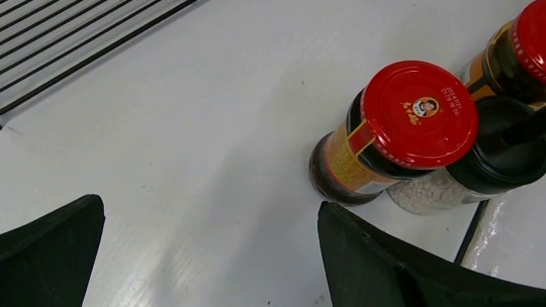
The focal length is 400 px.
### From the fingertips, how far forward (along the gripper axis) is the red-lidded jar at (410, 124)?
7.5 cm.

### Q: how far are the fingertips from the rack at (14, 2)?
34.9 cm.

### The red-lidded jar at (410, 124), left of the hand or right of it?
Right.

